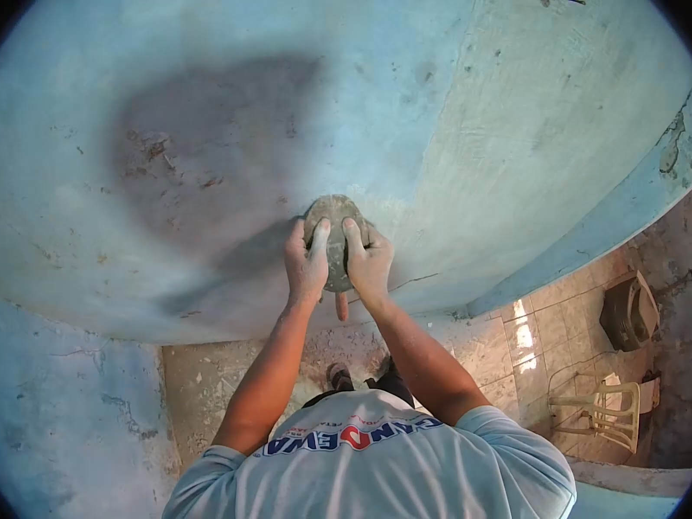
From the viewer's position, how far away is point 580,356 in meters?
1.283

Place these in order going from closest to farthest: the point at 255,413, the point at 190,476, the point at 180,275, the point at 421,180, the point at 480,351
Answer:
the point at 190,476, the point at 255,413, the point at 421,180, the point at 180,275, the point at 480,351

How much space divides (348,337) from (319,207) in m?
1.179

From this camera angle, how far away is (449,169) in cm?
38.6

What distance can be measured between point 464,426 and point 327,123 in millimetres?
415

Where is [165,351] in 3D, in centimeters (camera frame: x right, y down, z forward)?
(-115.1, 57.4, 132.9)

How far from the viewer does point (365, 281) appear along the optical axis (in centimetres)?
41.3

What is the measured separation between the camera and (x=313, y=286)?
15.92 inches

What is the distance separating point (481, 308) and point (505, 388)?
57.1 centimetres

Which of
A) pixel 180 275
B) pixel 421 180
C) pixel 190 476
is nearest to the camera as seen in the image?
pixel 190 476

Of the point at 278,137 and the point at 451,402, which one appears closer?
the point at 278,137

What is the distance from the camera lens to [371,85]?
24.0cm

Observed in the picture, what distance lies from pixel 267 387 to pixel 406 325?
0.241 metres

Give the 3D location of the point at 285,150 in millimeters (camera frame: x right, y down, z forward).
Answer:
(-74, -137, 306)

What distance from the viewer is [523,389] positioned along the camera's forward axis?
1.283m

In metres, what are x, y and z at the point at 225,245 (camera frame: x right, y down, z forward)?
(-0.235, -0.030, 0.484)

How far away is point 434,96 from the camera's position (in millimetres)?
257

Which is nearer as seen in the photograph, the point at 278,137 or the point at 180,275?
the point at 278,137

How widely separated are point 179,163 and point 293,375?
35.7 centimetres

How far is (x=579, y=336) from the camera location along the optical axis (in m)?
1.342

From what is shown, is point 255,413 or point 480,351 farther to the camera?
point 480,351

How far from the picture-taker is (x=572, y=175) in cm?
40.3

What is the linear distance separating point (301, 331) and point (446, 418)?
10.75 inches
